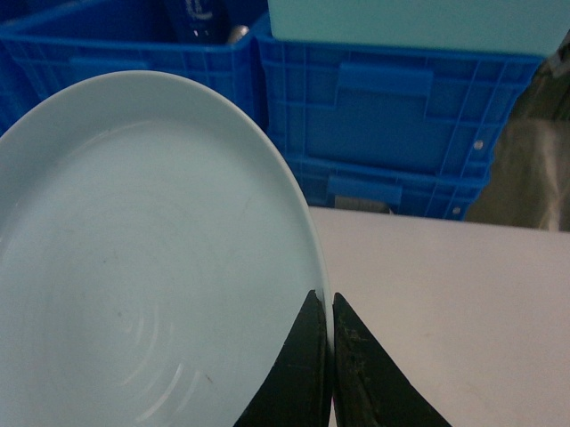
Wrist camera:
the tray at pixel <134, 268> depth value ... 13.3 cm
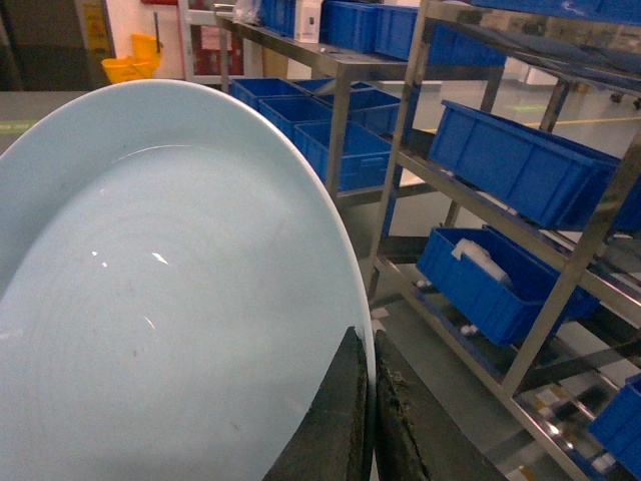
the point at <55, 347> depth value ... 14.0 cm
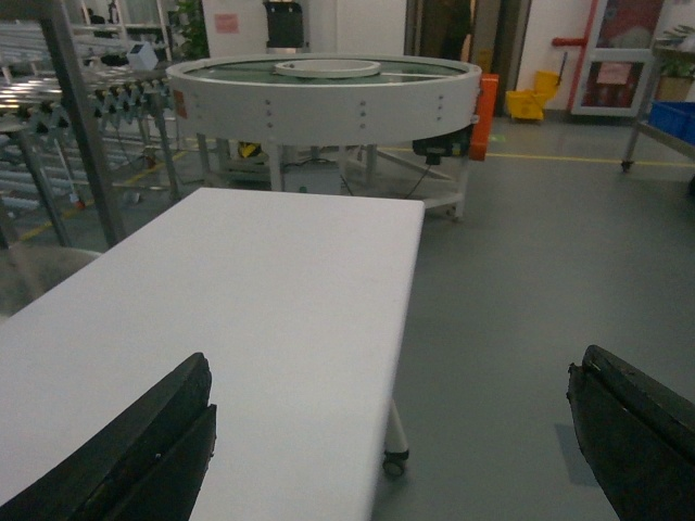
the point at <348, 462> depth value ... 36.9 cm
